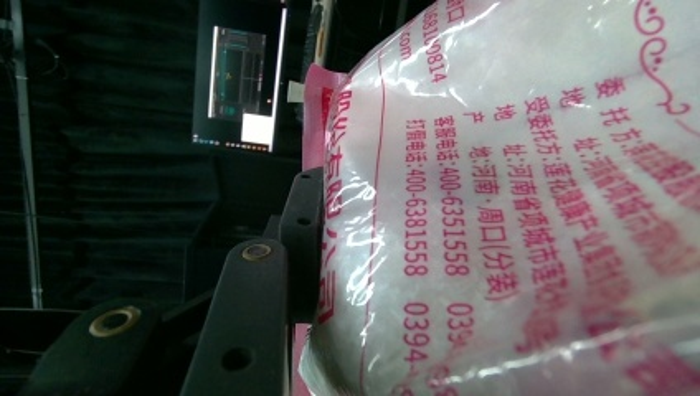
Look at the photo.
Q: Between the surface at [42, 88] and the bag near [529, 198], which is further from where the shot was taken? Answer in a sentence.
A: Of the bag near [529, 198] and the surface at [42, 88], the one sitting further away is the surface at [42, 88].
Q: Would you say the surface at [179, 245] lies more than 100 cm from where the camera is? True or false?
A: true
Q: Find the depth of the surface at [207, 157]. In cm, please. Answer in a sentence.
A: Looking through the camera, the surface at [207, 157] is about 208.8 cm away.
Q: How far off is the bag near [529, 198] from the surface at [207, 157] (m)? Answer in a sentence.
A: A string stretched from the surface at [207, 157] to the bag near [529, 198] would measure 2.198 m.
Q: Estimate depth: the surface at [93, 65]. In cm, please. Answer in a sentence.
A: Measured from the camera, the surface at [93, 65] is 188.8 cm away.
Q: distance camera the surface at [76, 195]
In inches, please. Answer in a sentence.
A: The surface at [76, 195] lies at roughly 82.3 in from the camera.
